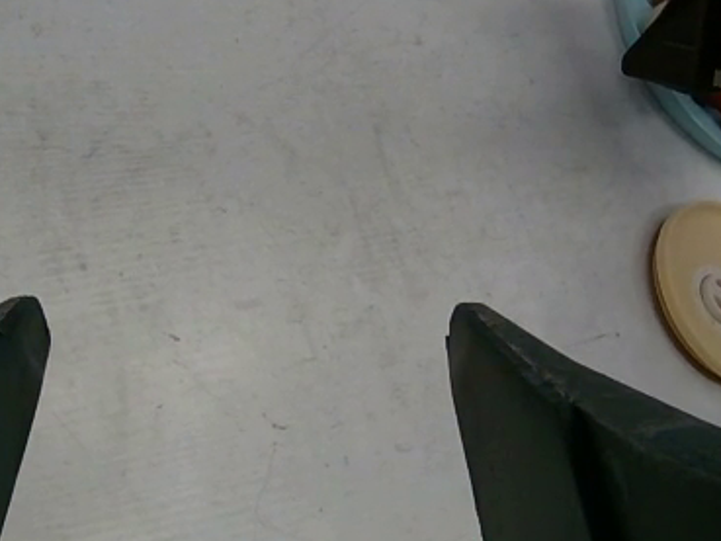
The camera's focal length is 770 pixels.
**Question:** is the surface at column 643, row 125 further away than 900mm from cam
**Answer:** No

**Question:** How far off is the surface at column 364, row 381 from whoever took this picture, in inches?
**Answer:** Approximately 13.8in

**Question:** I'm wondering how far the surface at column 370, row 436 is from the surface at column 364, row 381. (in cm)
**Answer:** Approximately 2.4cm

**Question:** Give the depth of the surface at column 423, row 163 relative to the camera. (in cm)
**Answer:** Approximately 41.0cm

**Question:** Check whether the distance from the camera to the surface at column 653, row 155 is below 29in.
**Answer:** Yes

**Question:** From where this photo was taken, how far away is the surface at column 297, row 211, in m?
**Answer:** Approximately 0.361m

